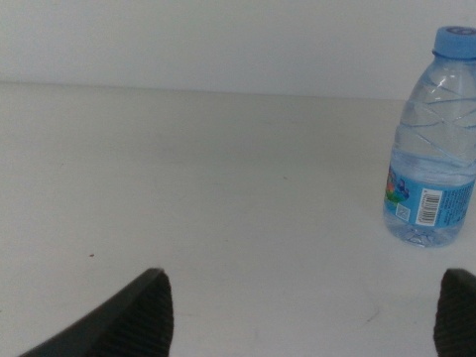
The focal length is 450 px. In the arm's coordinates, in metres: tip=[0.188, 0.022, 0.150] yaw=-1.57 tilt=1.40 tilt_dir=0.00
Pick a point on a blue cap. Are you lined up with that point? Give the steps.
Blue cap: at (458, 45)
Where the gripper would land if lowered vertically: below the image
Offset right in the image ≈ 0.104 m
Offset up in the image ≈ 0.208 m
Image right, in the arm's axes = (cos(yaw), sin(yaw)) = (cos(-1.57), sin(-1.57)) = (0.001, -1.000)
Image up, in the arm's axes = (-sin(yaw), cos(yaw)) = (1.000, 0.001)
Move = offset right · image right + offset up · image up = 0.104 · (0.001, -1.000) + 0.208 · (1.000, 0.001) = (0.208, -0.104) m
New position = tip + move = (0.188, 0.022) + (0.208, -0.104) = (0.396, -0.082) m
Length of the move = √(0.208² + (-0.104)²) = 0.233 m
Lined up (within 0.02 m)? 0.233 ≥ 0.02, so no
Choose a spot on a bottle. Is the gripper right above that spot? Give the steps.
Bottle: at (440, 130)
Where the gripper would land if lowered vertically: below the image
Offset right in the image ≈ 0.102 m
Offset up in the image ≈ 0.204 m
Image right, in the arm's axes = (cos(yaw), sin(yaw)) = (cos(-1.57), sin(-1.57)) = (0.001, -1.000)
Image up, in the arm's axes = (-sin(yaw), cos(yaw)) = (1.000, 0.001)
Move = offset right · image right + offset up · image up = 0.102 · (0.001, -1.000) + 0.204 · (1.000, 0.001) = (0.204, -0.102) m
New position = tip + move = (0.188, 0.022) + (0.204, -0.102) = (0.392, -0.080) m
Length of the move = √(0.204² + (-0.102)²) = 0.228 m
Lined up (within 0.02 m)? 0.228 ≥ 0.02, so no
